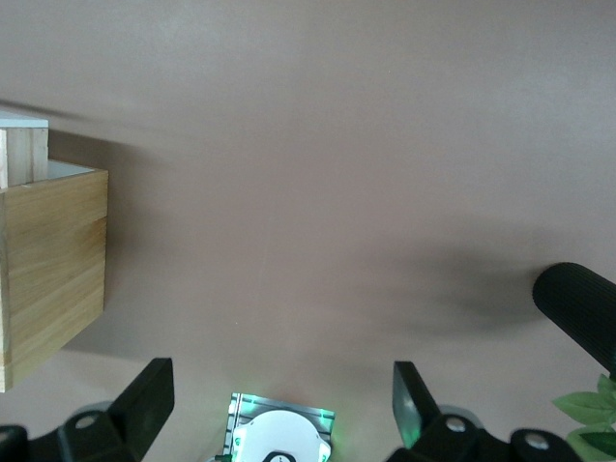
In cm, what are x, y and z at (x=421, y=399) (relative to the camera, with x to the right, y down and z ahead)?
(3.6, 5.4, 11.8)

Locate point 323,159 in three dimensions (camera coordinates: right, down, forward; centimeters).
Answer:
(2.2, -10.3, 54.2)

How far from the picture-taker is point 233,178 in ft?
1.826

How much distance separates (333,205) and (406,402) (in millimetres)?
444

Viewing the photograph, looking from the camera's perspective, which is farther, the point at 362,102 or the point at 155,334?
the point at 155,334

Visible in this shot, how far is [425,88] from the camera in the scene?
50.7cm

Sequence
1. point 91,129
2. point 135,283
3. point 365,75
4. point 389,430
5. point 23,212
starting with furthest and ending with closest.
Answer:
point 389,430 → point 135,283 → point 91,129 → point 365,75 → point 23,212

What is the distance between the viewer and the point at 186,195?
0.568 metres

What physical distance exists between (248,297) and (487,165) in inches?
16.34

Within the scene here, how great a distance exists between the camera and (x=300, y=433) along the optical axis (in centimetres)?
66.6

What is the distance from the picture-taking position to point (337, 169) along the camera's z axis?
545 mm

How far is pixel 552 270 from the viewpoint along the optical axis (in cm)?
55.9

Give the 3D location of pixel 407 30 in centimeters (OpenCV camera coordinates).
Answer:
(13.1, -26.4, 48.9)

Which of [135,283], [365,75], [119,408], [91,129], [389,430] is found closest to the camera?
[119,408]

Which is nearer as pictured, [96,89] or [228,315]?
[96,89]

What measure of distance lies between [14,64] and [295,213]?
0.450 m

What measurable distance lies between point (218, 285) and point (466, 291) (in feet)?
1.298

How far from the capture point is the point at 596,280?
1.639ft

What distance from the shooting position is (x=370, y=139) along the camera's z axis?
20.88 inches

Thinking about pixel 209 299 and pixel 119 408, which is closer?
pixel 119 408

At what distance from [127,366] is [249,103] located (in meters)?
0.500

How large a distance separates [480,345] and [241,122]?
51.6 centimetres

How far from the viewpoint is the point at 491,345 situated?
607mm
